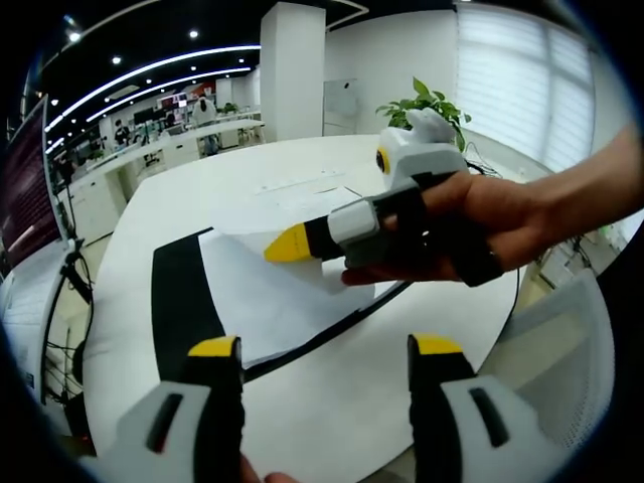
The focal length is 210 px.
How far does the camera sit from the point at <446, 150>?
13.5 centimetres.
Which is at a greater distance from the camera, the point at <229, 169> or the point at <376, 291>?
The point at <229, 169>.
Depth to the point at <152, 200>, please.
52.2 centimetres.
How far would I have to move to get from the point at <161, 264> to the point at <446, 150> in a straight line?
44.7 centimetres.
the depth at the point at <170, 196>?
53.4 centimetres.
I need to know which is nearer the camera, the point at <474, 297> or the point at <161, 264>.
The point at <474, 297>.
